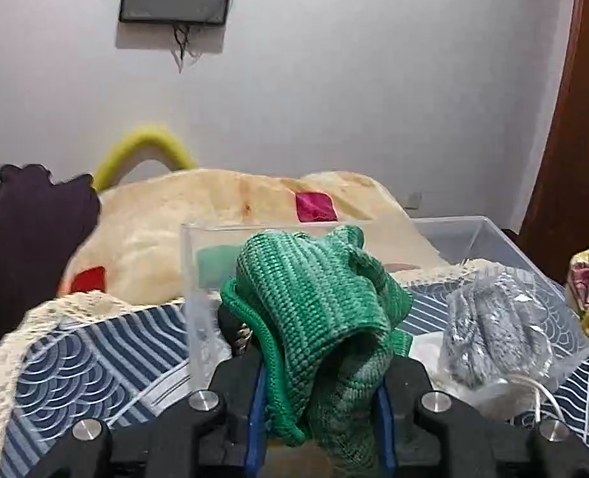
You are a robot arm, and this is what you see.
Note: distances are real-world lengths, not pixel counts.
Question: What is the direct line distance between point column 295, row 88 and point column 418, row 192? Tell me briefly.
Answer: 34.0 in or so.

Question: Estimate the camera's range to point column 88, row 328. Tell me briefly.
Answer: Close to 9.8 in.

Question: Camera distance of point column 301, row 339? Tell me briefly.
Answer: Close to 3.6 in.

